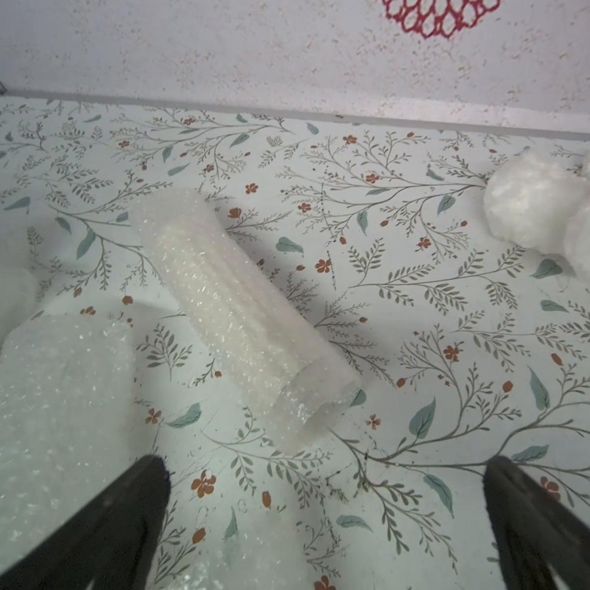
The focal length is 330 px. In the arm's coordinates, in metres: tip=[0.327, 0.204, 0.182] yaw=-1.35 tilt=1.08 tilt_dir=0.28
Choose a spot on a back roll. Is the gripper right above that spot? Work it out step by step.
Back roll: at (234, 328)
Spot straight below the gripper: (350, 515)
Offset right in the picture ~ -0.076 m
Offset up in the picture ~ 0.102 m
Picture right, in the arm's axes = (cos(yaw), sin(yaw)) = (cos(-1.35), sin(-1.35)) = (0.219, -0.976)
Picture up, in the arm's axes = (-sin(yaw), cos(yaw)) = (0.976, 0.219)
Move = offset right * picture right + offset up * picture up = -0.076 * (0.219, -0.976) + 0.102 * (0.976, 0.219) = (0.083, 0.097) m
Target = tip + move = (0.327, 0.204) + (0.083, 0.097) = (0.410, 0.301) m
Distance to move = sqrt(0.083**2 + 0.097**2) = 0.128 m
Lined up (within 0.02 m)? 0.128 >= 0.02, so no
